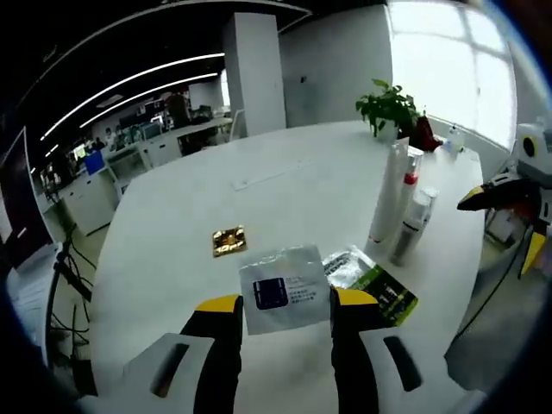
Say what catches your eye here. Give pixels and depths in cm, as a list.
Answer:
- bench (285, 198): 44.3 cm

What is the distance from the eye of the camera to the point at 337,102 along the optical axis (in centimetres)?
249.7

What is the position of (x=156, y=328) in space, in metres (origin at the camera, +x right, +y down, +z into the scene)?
(-0.188, 0.184, 0.183)

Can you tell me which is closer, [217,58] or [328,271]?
[328,271]

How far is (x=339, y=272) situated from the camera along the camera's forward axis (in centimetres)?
25.3

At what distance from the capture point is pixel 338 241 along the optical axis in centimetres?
31.1

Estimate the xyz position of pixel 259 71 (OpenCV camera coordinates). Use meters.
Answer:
(-0.320, -2.080, 2.231)

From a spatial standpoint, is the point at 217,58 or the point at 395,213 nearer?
the point at 395,213

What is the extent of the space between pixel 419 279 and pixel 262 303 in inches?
10.30

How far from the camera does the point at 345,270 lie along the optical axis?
0.835 ft

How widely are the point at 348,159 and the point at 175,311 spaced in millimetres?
669

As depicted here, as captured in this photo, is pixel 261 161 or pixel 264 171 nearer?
pixel 264 171

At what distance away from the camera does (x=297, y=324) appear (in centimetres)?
10.5

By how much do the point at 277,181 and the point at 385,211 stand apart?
34.3 centimetres

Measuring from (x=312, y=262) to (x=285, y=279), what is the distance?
0.023 metres

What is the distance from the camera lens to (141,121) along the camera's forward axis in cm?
328.5

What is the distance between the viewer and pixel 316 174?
1.767ft

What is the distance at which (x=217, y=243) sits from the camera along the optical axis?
1.098ft
